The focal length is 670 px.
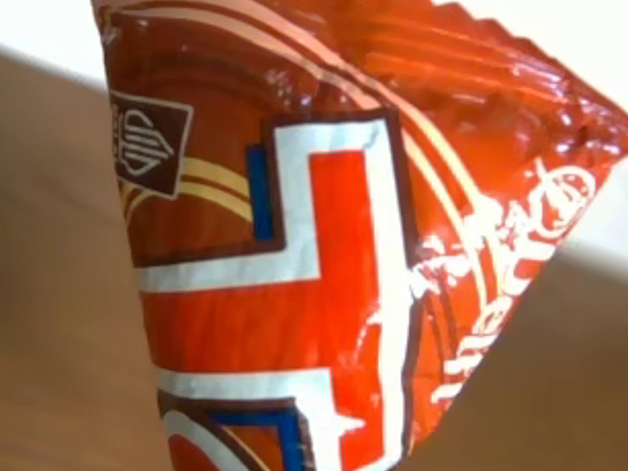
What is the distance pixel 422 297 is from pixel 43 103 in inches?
20.90

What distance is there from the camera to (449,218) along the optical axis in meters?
0.071

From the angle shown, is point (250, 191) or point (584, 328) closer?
point (250, 191)

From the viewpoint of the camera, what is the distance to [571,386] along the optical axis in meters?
0.784

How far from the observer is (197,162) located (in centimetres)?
6.8

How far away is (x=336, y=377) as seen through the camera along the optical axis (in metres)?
0.066

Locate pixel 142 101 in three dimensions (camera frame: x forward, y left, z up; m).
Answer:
(0.070, 0.018, 0.014)

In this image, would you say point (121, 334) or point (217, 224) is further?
point (121, 334)

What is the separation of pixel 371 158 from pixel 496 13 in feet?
1.704

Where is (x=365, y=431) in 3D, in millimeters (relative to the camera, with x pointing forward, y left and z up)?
(67, -5, -20)

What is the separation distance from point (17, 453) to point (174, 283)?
40.9cm

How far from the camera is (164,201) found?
0.225ft

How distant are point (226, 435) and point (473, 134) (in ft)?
0.134

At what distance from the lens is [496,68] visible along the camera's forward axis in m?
0.076

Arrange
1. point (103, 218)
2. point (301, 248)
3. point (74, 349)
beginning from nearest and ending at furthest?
point (301, 248) < point (74, 349) < point (103, 218)

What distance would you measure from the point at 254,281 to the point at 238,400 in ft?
0.039

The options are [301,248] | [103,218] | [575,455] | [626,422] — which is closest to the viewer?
[301,248]

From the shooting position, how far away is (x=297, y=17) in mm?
72

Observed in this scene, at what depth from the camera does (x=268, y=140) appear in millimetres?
68

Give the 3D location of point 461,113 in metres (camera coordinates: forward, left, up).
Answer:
(0.073, -0.015, 0.013)

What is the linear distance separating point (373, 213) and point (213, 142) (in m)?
0.018

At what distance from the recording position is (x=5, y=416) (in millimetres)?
414

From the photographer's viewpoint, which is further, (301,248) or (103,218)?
(103,218)
